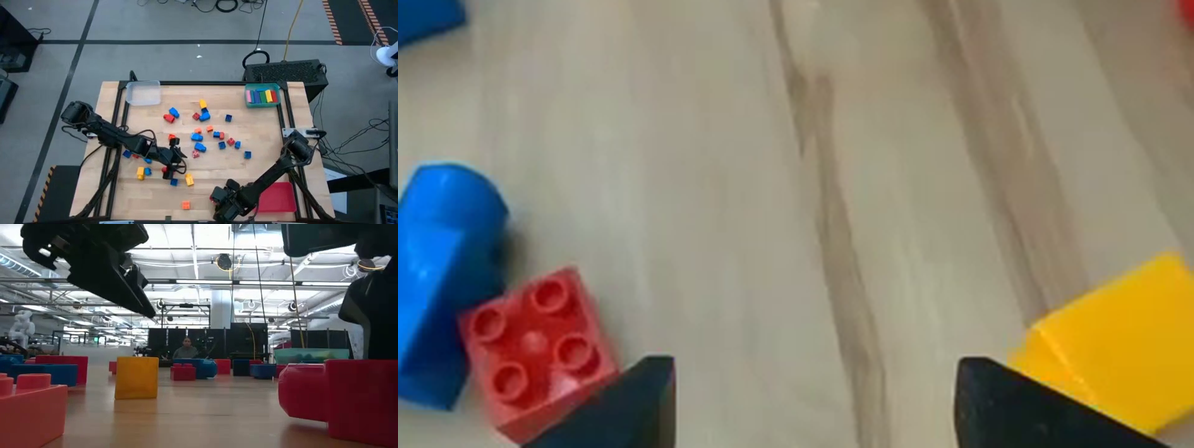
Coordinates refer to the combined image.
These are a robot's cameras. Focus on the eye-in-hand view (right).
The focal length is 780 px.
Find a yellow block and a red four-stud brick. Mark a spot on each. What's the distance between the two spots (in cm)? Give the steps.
Yellow block: at (1140, 338), depth ≈ 16.6 cm
Red four-stud brick: at (538, 348), depth ≈ 18.6 cm
Offset across the image ≈ 13.4 cm
Depth offset = 18.6 − 16.6 = 2.0 cm
Straight-line distance = √(offset across the image² + depth offset²) = √(13.4² + 2.0²) = 13.5 cm
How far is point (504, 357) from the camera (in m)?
0.186
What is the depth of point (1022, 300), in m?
0.205
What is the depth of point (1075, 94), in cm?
23.2
